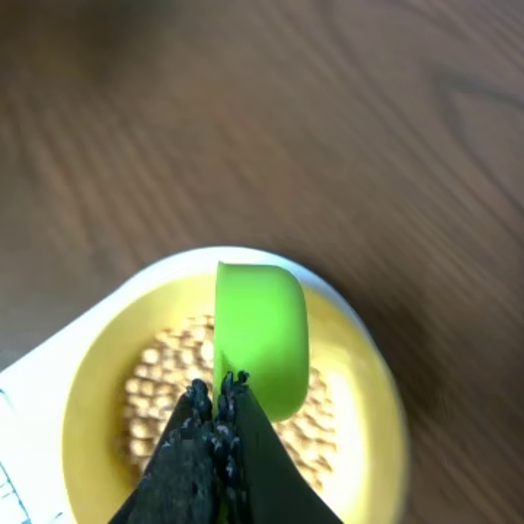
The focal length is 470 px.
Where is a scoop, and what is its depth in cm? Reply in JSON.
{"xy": [259, 322], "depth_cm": 11.3}
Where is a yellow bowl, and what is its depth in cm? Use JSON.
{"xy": [367, 486], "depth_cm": 16.4}
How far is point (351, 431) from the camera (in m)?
0.180
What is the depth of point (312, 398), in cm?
19.7
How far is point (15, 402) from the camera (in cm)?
23.1
